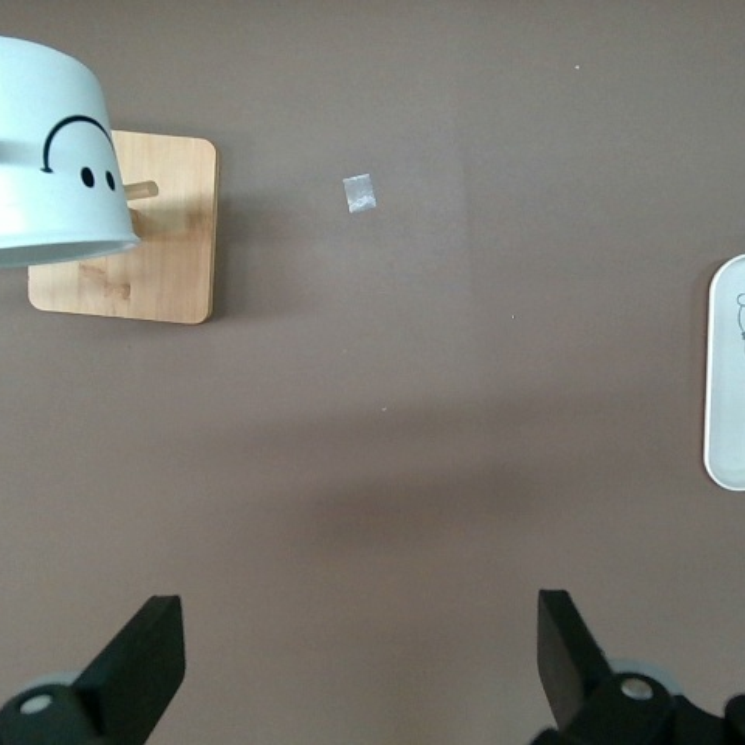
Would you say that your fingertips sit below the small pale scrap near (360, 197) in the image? Yes
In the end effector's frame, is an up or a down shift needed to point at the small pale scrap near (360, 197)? Up
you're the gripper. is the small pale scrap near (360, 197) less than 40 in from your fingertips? Yes
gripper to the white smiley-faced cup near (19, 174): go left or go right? Left
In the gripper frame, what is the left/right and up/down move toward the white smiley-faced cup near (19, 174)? 6 in left and 6 in up
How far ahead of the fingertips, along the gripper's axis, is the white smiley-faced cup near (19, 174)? 4 in
